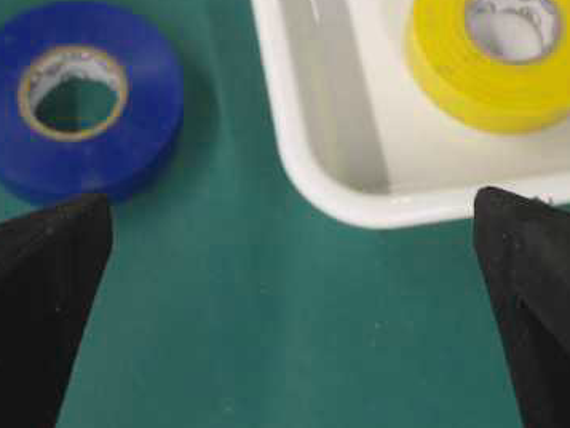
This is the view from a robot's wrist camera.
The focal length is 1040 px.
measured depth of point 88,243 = 14.4 cm
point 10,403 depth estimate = 12.7 cm
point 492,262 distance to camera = 14.2 cm
